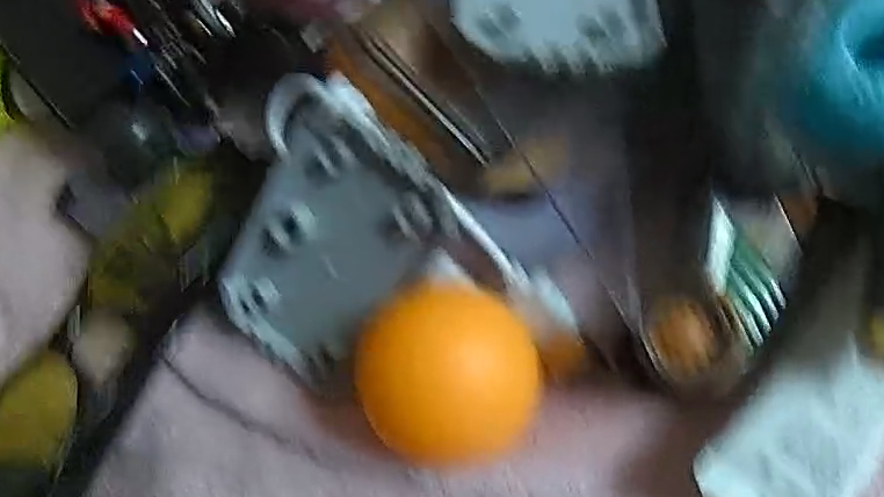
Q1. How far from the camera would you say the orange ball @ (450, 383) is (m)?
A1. 0.175 m

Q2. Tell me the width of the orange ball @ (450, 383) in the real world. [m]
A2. 0.039 m

